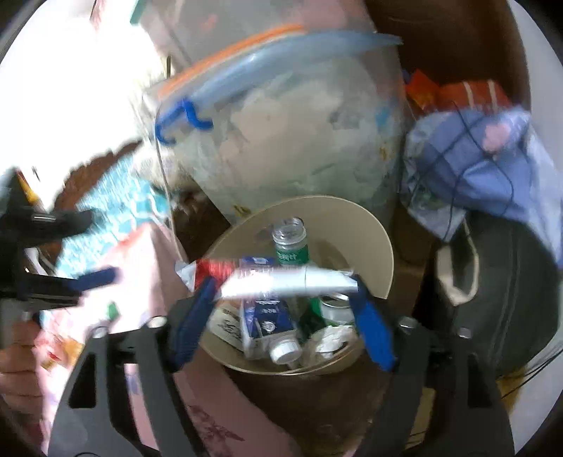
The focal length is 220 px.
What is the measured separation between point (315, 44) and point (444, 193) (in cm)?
37.1

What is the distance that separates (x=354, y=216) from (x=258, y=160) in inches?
5.73

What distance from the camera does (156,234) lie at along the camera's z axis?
0.42 m

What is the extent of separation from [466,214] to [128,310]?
2.046 ft

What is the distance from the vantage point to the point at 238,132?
0.848 ft

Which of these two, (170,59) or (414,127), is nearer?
(170,59)

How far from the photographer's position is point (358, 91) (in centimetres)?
20.6

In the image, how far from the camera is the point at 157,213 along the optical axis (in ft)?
2.01

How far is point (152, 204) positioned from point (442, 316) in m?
0.82

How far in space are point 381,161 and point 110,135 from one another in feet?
8.49

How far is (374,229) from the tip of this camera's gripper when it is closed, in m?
0.13

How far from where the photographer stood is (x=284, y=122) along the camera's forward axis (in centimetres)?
21.9

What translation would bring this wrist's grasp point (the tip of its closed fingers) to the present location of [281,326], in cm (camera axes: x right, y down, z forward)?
(-0.2, 5.2, 4.9)

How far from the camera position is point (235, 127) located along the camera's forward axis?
252 millimetres

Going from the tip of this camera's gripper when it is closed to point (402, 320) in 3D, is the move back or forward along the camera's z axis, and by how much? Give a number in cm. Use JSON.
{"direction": "back", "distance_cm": 5.6}

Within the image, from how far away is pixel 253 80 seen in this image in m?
0.18

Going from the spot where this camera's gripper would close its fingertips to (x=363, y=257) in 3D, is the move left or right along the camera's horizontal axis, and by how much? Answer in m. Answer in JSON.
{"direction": "right", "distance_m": 0.092}

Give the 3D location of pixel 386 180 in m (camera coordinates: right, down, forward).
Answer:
(0.178, -0.079, 0.337)

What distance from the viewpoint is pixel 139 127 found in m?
1.84

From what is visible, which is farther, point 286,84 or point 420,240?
point 420,240

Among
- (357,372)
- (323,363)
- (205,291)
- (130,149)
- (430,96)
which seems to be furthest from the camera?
(130,149)

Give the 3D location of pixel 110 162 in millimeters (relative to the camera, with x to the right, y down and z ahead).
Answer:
(-1799, -672, 1671)

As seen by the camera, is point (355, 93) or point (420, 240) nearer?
point (355, 93)

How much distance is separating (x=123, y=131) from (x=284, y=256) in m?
2.55

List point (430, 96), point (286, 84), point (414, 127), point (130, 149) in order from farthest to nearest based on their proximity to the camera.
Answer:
point (130, 149) > point (430, 96) > point (414, 127) > point (286, 84)

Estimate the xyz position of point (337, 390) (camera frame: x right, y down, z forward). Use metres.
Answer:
(0.085, 0.256, 0.259)

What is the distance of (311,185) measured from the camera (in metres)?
0.28
